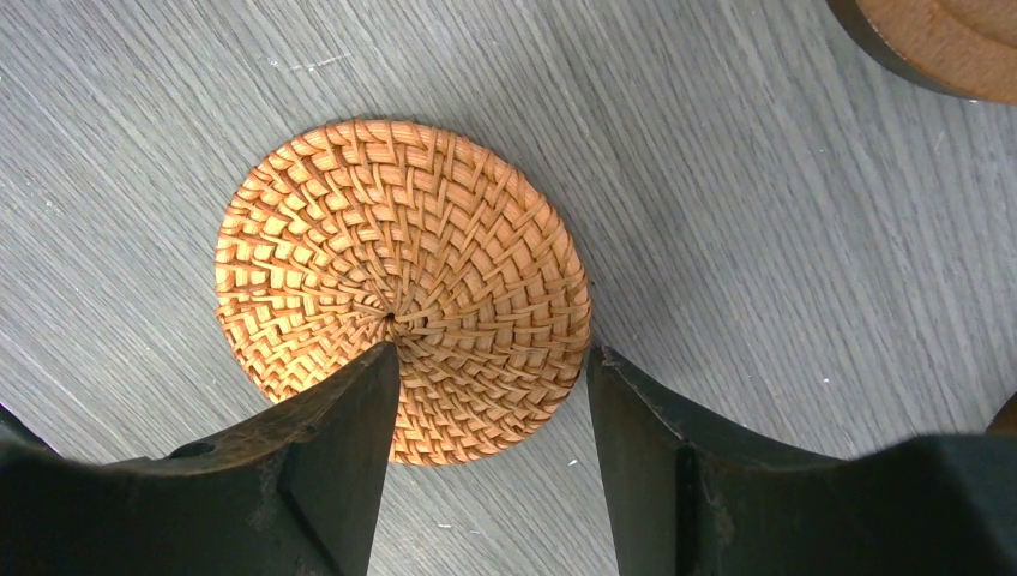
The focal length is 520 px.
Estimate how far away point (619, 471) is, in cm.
11.3
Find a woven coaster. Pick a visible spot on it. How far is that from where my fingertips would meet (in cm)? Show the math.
Where the fingertips would meet: at (491, 357), depth ≈ 14.9 cm
Woven coaster: at (393, 239), depth ≈ 13.5 cm
Ahead = object depth - fingertip depth = 13.5 - 14.9 = -1.4 cm
Right of the fingertips ≈ -2.5 cm
Down from the fingertips ≈ -3.2 cm
Total distance = sqrt(ahead^2 + right^2 + down^2) = sqrt((-1.4)^2 + (-2.5)^2 + (-3.2)^2) = 4.3 cm
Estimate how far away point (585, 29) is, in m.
0.114
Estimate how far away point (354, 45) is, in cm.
12.0
